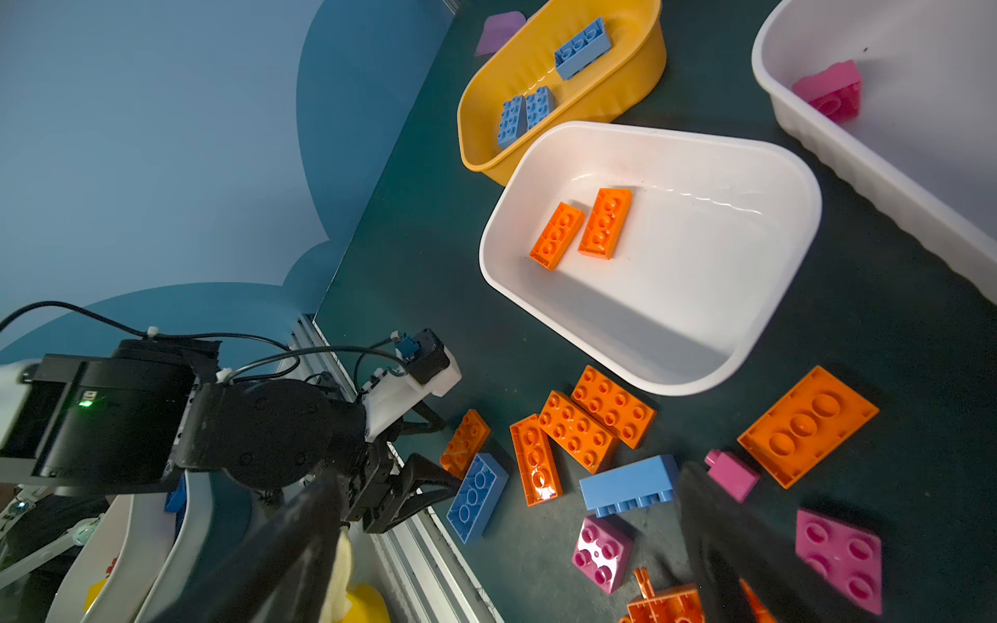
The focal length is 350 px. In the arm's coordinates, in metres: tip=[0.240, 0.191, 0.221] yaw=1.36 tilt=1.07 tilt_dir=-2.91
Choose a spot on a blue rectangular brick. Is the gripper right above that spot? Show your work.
Blue rectangular brick: pixel (635, 485)
Going straight down, the gripper lands at: (683, 472)
Error right in the picture: about -0.025 m
Error up in the picture: about -0.007 m
Picture right, in the arm's axes = (cos(yaw), sin(yaw)) = (cos(1.36), sin(1.36)) = (0.209, 0.978)
Picture up, in the arm's axes = (-sin(yaw), cos(yaw)) = (-0.978, 0.209)
Move = error right * picture right + error up * picture up = -0.025 * (0.209, 0.978) + (-0.007) * (-0.978, 0.209) = (0.002, -0.026) m
Target = tip + move = (0.240, 0.191) + (0.002, -0.026) = (0.242, 0.165) m
Distance to move = sqrt(0.002^2 + (-0.026)^2) = 0.026 m
Lined up (within 0.02 m)? 0.026 >= 0.02, so no
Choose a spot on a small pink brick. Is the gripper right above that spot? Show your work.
Small pink brick: pixel (604, 546)
Going straight down, the gripper lands at: (683, 472)
Error right in the picture: about -0.055 m
Error up in the picture: about -0.043 m
Picture right, in the arm's axes = (cos(yaw), sin(yaw)) = (cos(1.36), sin(1.36)) = (0.209, 0.978)
Picture up, in the arm's axes = (-sin(yaw), cos(yaw)) = (-0.978, 0.209)
Move = error right * picture right + error up * picture up = -0.055 * (0.209, 0.978) + (-0.043) * (-0.978, 0.209) = (0.031, -0.063) m
Target = tip + move = (0.240, 0.191) + (0.031, -0.063) = (0.271, 0.128) m
Distance to move = sqrt(0.031^2 + (-0.063)^2) = 0.070 m
Lined up (within 0.02 m)? 0.070 >= 0.02, so no
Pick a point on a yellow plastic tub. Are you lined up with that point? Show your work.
Yellow plastic tub: pixel (618, 81)
Going straight down, the gripper lands at: (683, 472)
Error right in the picture: about 0.021 m, after correcting for the viewing angle (in raw pixels, the point is left of the landing spot)
Error up in the picture: about 0.312 m
Picture right, in the arm's axes = (cos(yaw), sin(yaw)) = (cos(1.36), sin(1.36)) = (0.209, 0.978)
Picture up, in the arm's axes = (-sin(yaw), cos(yaw)) = (-0.978, 0.209)
Move = error right * picture right + error up * picture up = 0.021 * (0.209, 0.978) + 0.312 * (-0.978, 0.209) = (-0.301, 0.086) m
Target = tip + move = (0.240, 0.191) + (-0.301, 0.086) = (-0.061, 0.277) m
Distance to move = sqrt((-0.301)^2 + 0.086^2) = 0.313 m
Lined up (within 0.02 m)? 0.313 >= 0.02, so no
